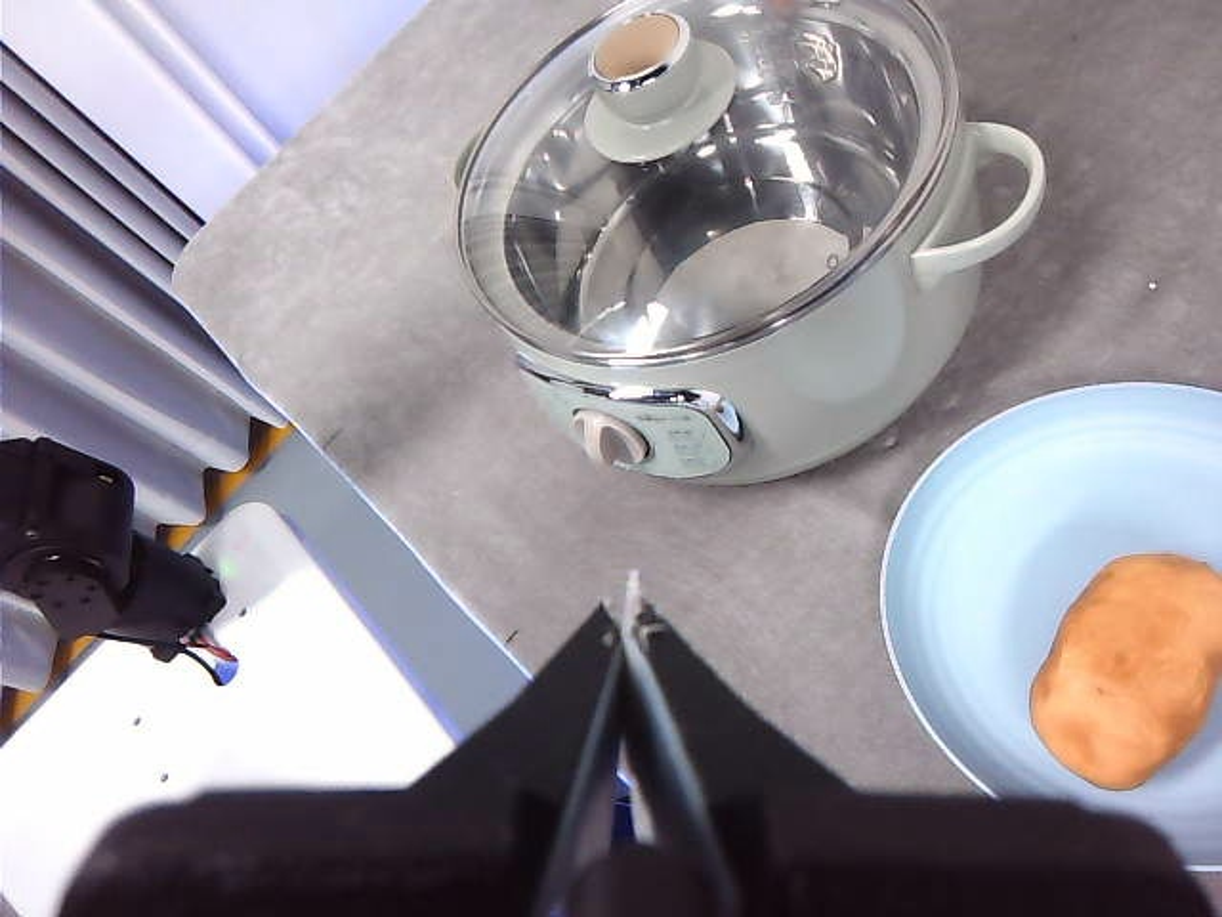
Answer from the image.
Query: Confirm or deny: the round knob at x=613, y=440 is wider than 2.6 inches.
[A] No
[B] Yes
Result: [A] No
